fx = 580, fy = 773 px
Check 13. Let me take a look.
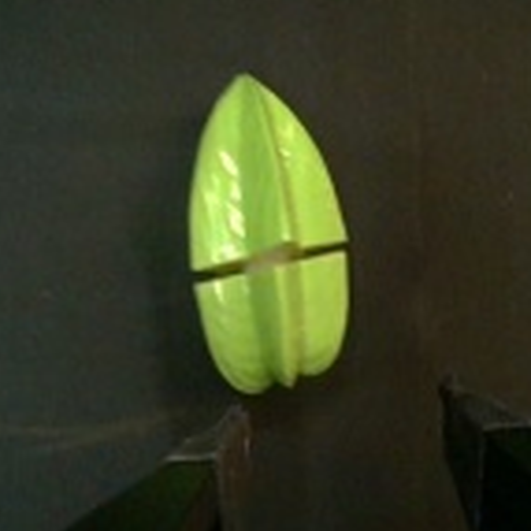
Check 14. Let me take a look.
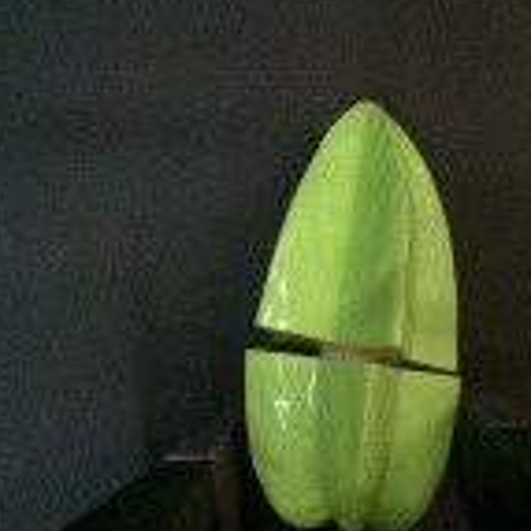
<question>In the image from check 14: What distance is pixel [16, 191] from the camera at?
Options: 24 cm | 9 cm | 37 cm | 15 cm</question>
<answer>15 cm</answer>
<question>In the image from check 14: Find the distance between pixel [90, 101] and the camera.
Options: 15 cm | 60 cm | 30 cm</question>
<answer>15 cm</answer>
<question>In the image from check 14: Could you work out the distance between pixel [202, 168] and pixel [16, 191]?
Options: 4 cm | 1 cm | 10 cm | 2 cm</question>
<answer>4 cm</answer>
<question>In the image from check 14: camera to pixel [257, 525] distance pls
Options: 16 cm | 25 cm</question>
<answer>16 cm</answer>
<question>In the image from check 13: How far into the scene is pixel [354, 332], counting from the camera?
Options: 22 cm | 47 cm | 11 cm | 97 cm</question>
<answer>22 cm</answer>
